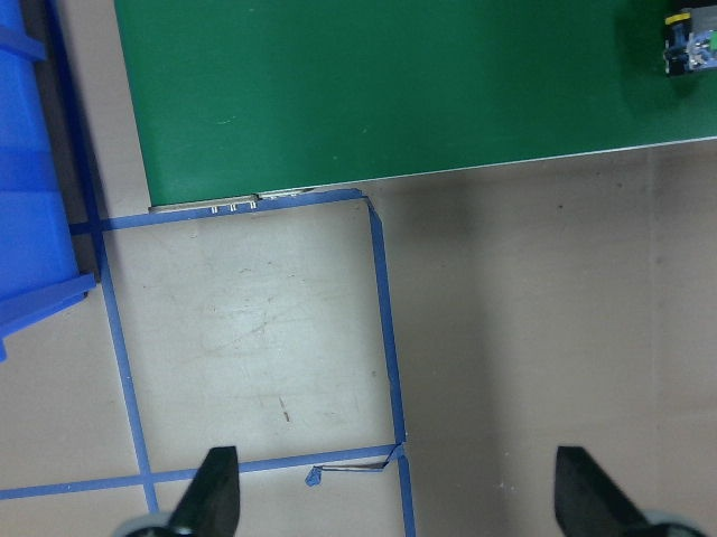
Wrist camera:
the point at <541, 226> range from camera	454 mm
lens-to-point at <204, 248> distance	451 mm
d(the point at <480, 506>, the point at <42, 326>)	436 mm
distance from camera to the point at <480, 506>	498 mm
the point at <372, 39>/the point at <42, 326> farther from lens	The point at <42, 326>
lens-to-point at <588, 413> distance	484 mm
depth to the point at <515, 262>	459 mm
